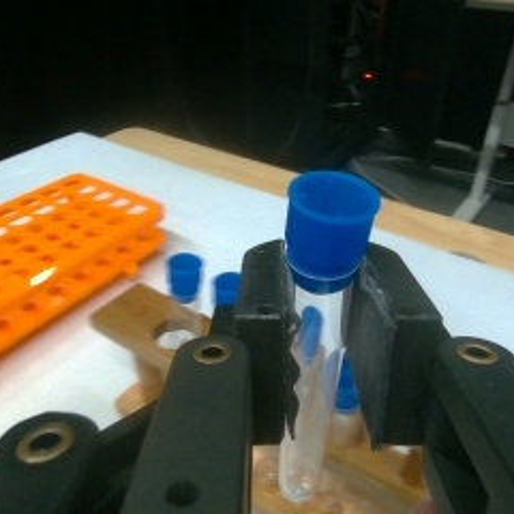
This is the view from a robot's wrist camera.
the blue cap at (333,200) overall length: 19 millimeters
